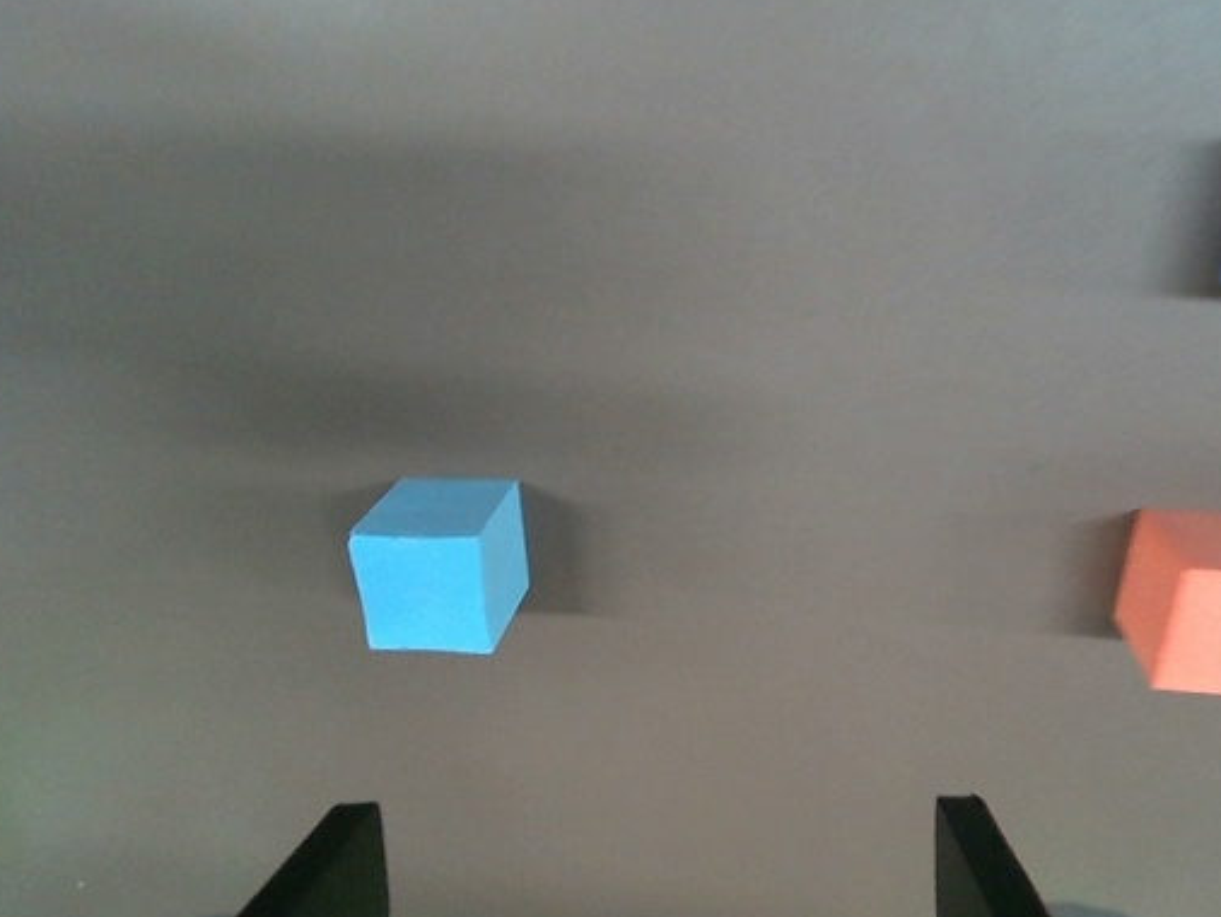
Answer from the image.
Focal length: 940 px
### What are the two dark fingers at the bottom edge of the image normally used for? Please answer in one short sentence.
They are normally used for grasping and holding objects.

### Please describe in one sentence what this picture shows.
The picture shows a blue cube and a partly visible orange-red cube on a plain grey surface, with two dark gripper fingers at the bottom edge.

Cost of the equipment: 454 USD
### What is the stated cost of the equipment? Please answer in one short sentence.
The stated cost of the equipment is 454 USD.

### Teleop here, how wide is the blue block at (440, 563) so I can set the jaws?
0.084 m.

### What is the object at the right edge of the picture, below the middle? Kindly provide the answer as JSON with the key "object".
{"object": "orange-red cube"}

